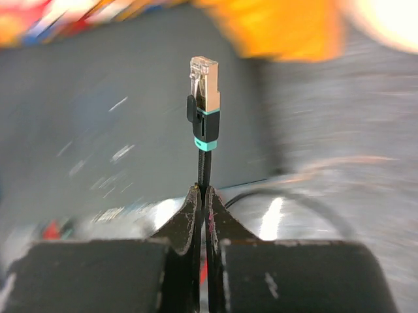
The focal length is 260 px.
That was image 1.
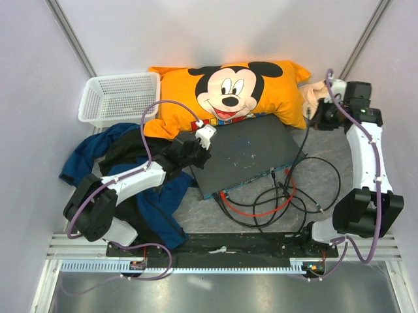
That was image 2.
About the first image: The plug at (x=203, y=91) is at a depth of 105 mm.
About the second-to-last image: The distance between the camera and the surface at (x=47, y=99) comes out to 378 mm.
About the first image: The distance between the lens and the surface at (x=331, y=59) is 324 mm.
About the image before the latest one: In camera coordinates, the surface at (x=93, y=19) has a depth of 320 mm.
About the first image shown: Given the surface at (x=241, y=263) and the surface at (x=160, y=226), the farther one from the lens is the surface at (x=160, y=226).
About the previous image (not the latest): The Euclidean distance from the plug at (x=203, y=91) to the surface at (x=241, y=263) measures 83 mm.
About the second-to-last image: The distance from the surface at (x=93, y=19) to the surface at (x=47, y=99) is 142 mm.
